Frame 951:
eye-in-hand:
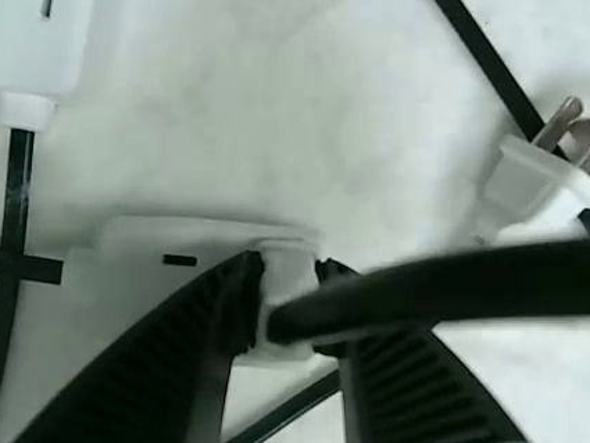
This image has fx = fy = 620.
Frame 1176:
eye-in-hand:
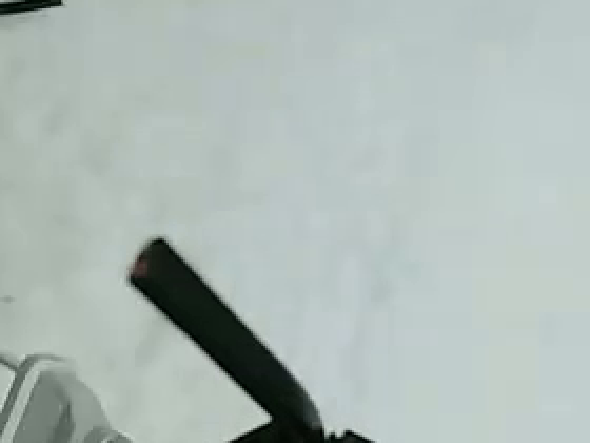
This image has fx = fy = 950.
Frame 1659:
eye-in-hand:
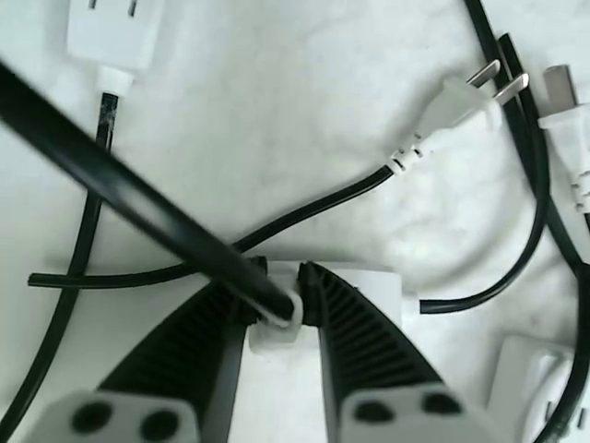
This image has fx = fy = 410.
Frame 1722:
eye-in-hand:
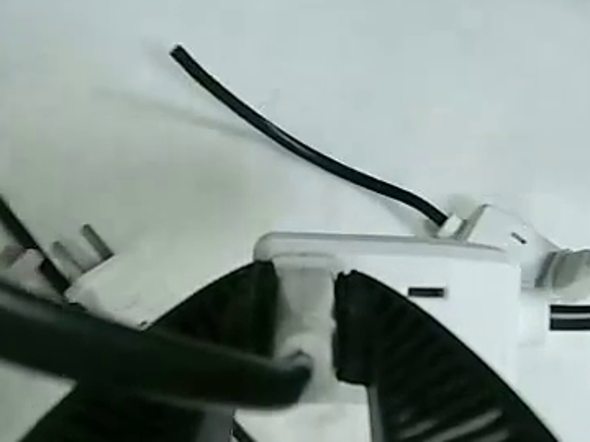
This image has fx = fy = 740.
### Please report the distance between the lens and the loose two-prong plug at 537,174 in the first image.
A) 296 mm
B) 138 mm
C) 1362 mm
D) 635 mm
B)

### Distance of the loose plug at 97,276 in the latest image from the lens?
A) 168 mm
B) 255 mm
B)

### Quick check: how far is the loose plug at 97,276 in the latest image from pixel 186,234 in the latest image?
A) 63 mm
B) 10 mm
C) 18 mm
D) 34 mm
D)

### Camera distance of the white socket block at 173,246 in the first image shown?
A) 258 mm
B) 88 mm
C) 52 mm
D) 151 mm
D)

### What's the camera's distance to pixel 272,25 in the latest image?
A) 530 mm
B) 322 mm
B)

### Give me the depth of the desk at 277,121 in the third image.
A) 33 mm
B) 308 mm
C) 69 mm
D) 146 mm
D)

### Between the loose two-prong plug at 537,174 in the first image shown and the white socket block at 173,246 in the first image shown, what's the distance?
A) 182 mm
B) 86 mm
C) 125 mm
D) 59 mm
B)

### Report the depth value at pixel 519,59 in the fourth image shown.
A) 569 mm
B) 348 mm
B)

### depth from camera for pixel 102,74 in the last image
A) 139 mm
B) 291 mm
B)

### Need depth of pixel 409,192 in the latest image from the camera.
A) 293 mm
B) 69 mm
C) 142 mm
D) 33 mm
A)

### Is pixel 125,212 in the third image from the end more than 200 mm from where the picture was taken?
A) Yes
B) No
A)

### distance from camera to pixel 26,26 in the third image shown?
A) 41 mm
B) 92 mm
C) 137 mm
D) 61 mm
C)

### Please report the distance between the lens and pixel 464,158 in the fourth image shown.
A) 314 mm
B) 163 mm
A)

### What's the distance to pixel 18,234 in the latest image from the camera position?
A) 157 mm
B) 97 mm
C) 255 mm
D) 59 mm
C)

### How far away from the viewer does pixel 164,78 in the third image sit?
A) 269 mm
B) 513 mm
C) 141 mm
C)

